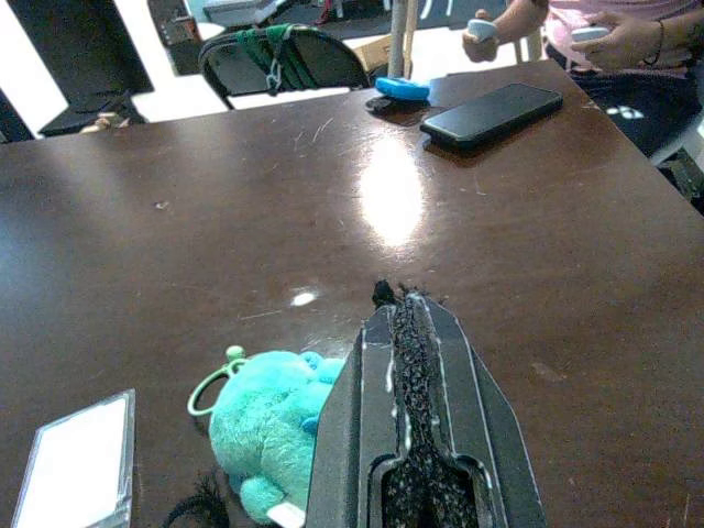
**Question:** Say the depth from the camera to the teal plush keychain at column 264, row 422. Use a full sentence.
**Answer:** The camera is separated from the teal plush keychain at column 264, row 422 by 21.7 cm.

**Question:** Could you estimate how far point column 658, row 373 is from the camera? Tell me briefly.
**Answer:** The depth of point column 658, row 373 is 23.9 cm.

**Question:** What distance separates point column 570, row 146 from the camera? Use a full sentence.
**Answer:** The picture puts point column 570, row 146 at a depth of 43.4 cm.

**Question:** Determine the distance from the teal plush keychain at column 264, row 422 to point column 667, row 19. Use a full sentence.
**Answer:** The teal plush keychain at column 264, row 422 and point column 667, row 19 are 103.2 cm apart.

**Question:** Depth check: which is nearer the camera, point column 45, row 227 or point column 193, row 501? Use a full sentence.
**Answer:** Checking point column 45, row 227 against point column 193, row 501, the one with less depth is point column 193, row 501.

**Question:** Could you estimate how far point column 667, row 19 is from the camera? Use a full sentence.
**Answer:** Point column 667, row 19 lies at roughly 83.3 cm from the camera.

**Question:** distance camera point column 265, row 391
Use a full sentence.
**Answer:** Measured from the camera, point column 265, row 391 is 22.7 cm away.

